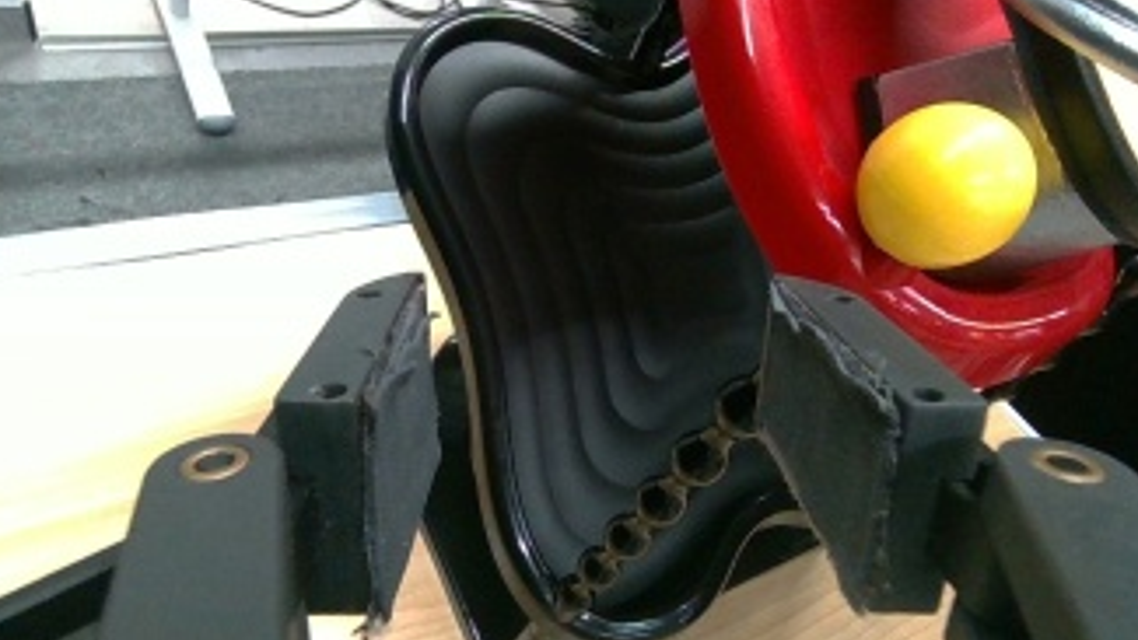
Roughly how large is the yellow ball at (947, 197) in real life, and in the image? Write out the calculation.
Real span ~ 3.1 cm
Opposite edges: (947, 103), (947, 267)
Span in pixels = 267 - 103 = 164 px
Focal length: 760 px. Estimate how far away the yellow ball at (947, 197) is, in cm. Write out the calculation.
Depth = focal length * real span / span in pixels = 760 * 3.1 / 164 = 14.4 cm
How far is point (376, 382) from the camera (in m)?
0.082
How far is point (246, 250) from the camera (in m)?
0.515
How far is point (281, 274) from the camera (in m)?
0.513
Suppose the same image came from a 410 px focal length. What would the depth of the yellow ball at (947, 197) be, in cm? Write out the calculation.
Depth = focal length * real span / span in pixels = 410 * 3.1 / 164 = 7.8 cm
